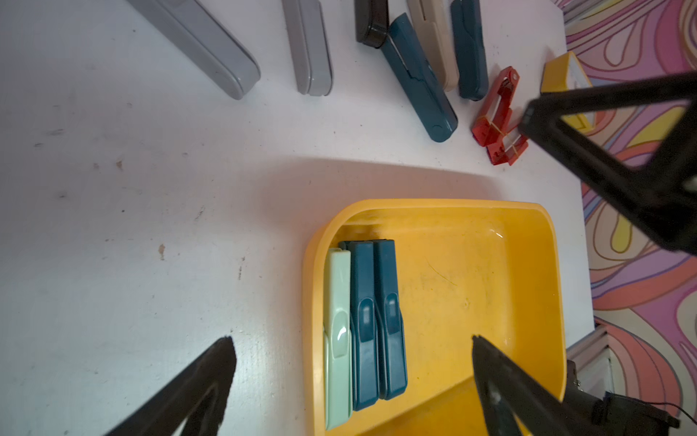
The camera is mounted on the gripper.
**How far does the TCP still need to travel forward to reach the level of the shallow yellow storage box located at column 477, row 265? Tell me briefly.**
21.6 centimeters more.

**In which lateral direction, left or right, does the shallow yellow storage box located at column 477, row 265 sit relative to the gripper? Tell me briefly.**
Right, as far as I can tell.

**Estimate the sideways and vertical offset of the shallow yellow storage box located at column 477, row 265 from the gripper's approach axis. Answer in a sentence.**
Move the gripper 18.3 centimeters to the right and 13.0 centimeters down.

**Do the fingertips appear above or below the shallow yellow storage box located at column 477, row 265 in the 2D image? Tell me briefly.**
The fingertips appear below the shallow yellow storage box located at column 477, row 265 in the 2D image.

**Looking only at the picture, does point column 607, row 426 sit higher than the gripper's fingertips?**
No.

